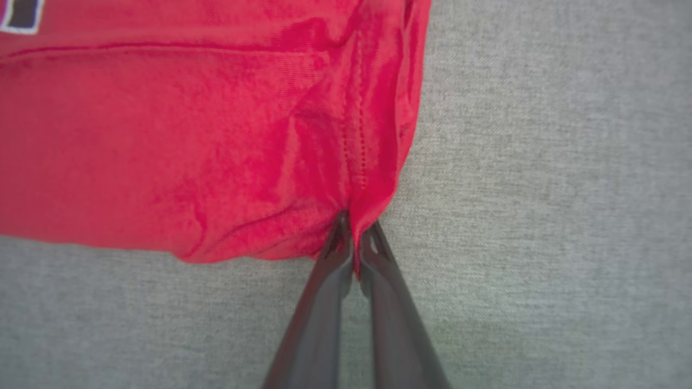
<question>Determine whether the spot at 514,123 is located at a distance greater than 40mm from the camera. Format: JSON</question>
<answer>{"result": true}</answer>
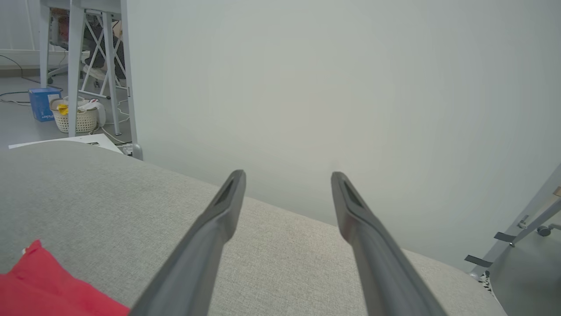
<question>Determine whether the spot at 293,31 is located at a distance greater than 200mm from the camera. Format: JSON</question>
<answer>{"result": true}</answer>
